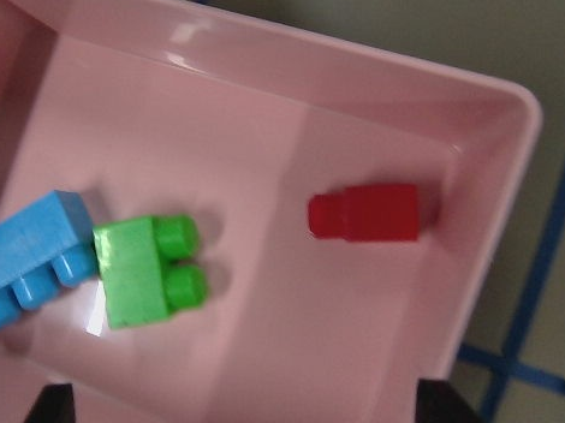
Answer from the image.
The blue block near (12, 267) sits 23.1 cm from the gripper's fingertips.
The distance from the fingertips to the green block near (148, 287) is 17.0 cm.
